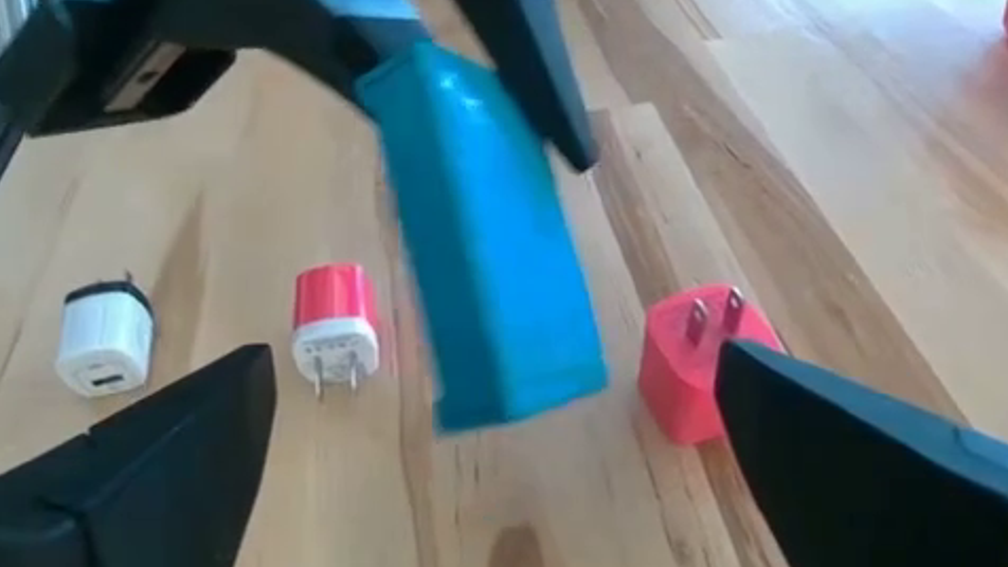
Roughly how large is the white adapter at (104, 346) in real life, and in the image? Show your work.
Physical span ≈ 4.4 cm
Opposite edges: (104, 282), (104, 394)
Apparent span = 394 − 282 = 112 px
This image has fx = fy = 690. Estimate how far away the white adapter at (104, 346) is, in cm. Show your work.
Distance = focal length × physical span / apparent span = 690 × 4.4 / 112 = 27.1 cm
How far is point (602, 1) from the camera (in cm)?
43.3
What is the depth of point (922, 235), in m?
0.28
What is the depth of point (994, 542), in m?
0.06
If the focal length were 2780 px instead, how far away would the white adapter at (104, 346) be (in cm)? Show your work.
Distance = focal length × physical span / apparent span = 2780 × 4.4 / 112 = 109.2 cm
